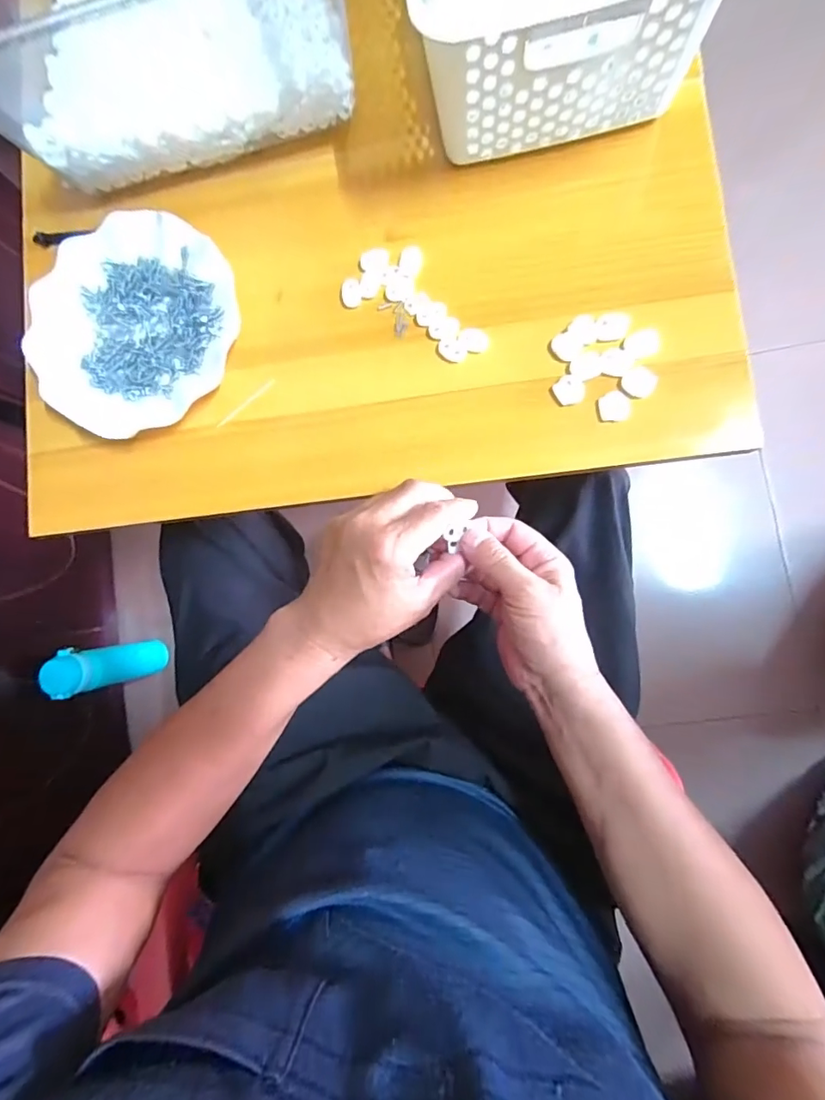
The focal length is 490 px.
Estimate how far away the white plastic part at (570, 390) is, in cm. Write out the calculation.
Endpoints: (551, 390), (585, 390)
Actual size ≈ 2.7 cm
Size in pixels = 585 - 551 = 34 px
Distance = focal length × actual size / size in pixels = 490 × 2.7 / 34 = 38.9 cm
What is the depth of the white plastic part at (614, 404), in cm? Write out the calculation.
Endpoints: (597, 405), (631, 405)
Actual size ≈ 2.6 cm
Size in pixels = 631 - 597 = 34 px
Distance = focal length × actual size / size in pixels = 490 × 2.6 / 34 = 37.5 cm
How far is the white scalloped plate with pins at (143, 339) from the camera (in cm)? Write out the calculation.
Endpoints: (127, 210), (127, 440)
Actual size ≈ 19.6 cm
Size in pixels = 440 - 210 = 230 px
Distance = focal length × actual size / size in pixels = 490 × 19.6 / 230 = 41.8 cm
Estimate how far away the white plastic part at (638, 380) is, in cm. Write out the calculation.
Endpoints: (619, 384), (657, 384)
Actual size ≈ 2.9 cm
Size in pixels = 657 - 619 = 38 px
Distance = focal length × actual size / size in pixels = 490 × 2.9 / 38 = 37.4 cm
